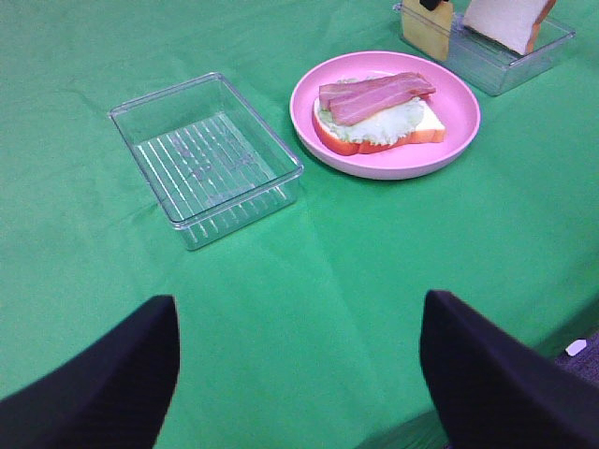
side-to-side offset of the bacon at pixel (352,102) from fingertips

Estimate: 0.068 metres to the right.

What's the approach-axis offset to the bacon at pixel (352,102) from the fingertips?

Approx. 0.425 metres.

